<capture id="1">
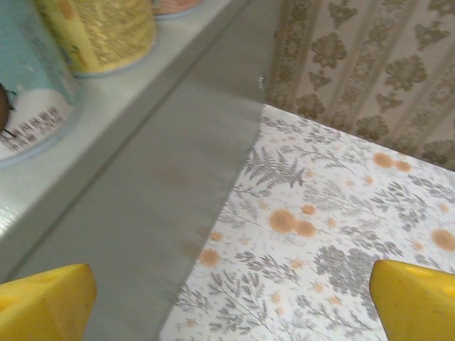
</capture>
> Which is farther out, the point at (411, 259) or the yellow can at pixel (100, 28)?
The point at (411, 259).
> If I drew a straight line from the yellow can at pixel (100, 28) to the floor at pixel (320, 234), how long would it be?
About 44.6 cm.
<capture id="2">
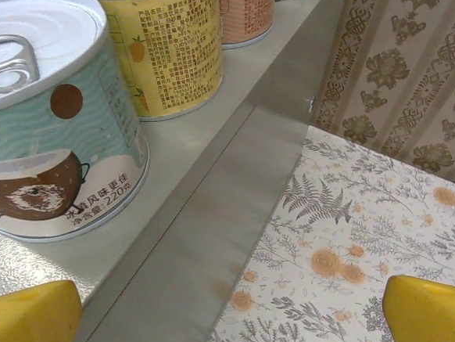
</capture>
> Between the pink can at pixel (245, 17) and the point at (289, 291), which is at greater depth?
The point at (289, 291).
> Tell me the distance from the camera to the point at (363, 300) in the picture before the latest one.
About 42.0 cm.
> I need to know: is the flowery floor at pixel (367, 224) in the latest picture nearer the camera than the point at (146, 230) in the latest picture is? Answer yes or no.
No.
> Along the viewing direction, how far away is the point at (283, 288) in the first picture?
About 42.8 cm.
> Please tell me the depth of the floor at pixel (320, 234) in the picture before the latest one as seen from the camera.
About 48.0 cm.
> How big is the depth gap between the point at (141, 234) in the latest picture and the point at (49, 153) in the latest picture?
About 3.1 cm.
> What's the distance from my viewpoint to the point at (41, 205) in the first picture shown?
About 11.9 cm.
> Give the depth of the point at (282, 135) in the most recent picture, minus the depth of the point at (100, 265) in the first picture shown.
13.7 cm.
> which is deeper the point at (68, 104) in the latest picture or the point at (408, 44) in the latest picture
The point at (408, 44) in the latest picture.
